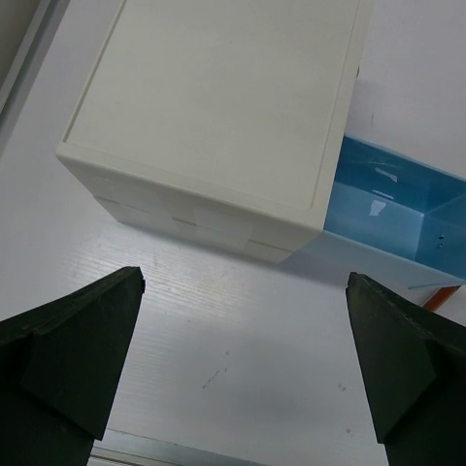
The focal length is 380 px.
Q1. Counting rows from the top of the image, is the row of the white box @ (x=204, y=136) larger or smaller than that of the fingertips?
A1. smaller

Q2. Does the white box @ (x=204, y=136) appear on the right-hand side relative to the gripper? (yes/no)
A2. no

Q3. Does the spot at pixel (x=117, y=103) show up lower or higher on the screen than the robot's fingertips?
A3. higher

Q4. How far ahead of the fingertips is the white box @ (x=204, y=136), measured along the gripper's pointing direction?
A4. about 0.118 meters

